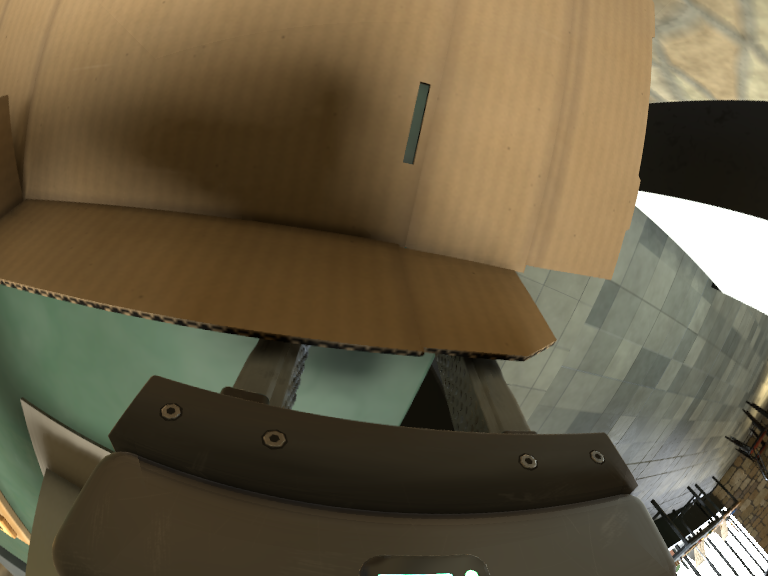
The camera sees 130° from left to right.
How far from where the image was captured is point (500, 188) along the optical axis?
14.5 cm

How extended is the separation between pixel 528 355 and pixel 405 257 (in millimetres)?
63

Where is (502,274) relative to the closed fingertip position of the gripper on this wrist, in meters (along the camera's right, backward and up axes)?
(0.057, 0.001, 0.020)

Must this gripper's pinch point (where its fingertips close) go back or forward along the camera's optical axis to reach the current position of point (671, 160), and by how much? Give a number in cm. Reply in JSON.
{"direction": "forward", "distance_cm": 51.6}

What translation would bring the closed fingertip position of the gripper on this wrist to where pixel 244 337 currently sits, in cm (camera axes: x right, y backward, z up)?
(-6.5, -0.1, -1.0)

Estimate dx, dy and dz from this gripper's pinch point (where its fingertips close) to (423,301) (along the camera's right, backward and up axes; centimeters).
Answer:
(1.6, 3.4, 0.9)

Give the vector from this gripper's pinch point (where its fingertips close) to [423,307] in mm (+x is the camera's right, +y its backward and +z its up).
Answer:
(16, 37, 7)

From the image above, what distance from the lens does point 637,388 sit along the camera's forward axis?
1410mm

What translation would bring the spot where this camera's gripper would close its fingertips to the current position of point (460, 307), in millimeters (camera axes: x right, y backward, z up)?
(30, 32, 7)

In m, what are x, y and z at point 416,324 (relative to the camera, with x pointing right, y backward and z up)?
(0.010, -0.107, -0.012)

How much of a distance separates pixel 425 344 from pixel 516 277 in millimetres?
75

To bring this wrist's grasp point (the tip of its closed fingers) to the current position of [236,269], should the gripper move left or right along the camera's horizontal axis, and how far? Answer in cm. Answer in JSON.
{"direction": "left", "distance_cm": 4.7}

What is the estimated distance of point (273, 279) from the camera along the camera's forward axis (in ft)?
0.351

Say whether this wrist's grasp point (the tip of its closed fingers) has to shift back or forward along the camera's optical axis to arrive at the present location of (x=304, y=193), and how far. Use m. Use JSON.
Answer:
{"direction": "back", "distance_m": 0.019}

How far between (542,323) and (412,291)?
0.056 metres

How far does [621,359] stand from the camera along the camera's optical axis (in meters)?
1.296

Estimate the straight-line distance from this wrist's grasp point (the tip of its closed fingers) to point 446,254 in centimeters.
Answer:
4.2

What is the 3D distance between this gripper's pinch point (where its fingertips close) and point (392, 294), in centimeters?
3.8

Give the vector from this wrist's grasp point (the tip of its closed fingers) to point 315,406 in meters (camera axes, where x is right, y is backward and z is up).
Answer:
(-0.035, -0.021, -0.050)

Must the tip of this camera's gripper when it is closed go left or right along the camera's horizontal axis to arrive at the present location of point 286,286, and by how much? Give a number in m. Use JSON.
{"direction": "left", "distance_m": 0.029}
